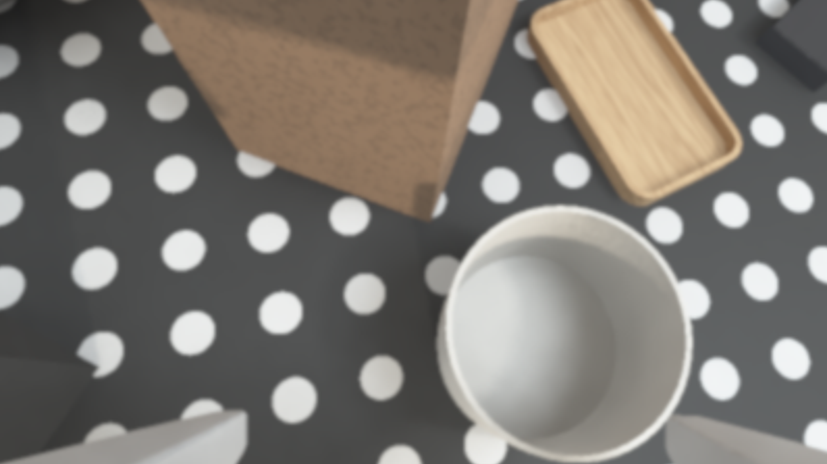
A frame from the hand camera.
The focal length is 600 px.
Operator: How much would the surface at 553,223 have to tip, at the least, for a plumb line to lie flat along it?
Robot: 0°.
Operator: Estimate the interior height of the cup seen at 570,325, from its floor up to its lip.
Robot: 5.5 centimetres.
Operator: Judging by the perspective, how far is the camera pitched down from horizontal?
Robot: 75°.
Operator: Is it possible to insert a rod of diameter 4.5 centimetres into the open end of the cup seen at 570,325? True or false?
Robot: True.
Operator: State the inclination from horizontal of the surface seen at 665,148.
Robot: 0°.
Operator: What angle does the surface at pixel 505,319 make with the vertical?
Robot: 90°.
